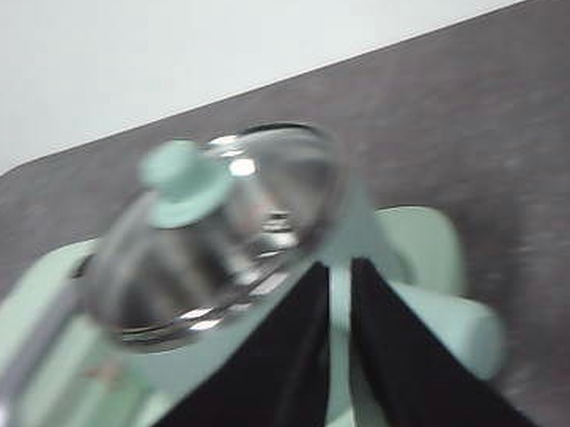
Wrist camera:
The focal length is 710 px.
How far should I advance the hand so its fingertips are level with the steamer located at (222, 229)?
24.5 centimetres
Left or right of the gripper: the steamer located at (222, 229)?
left
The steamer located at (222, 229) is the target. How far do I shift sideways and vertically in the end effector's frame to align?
left: 6.5 centimetres, then down: 13.3 centimetres
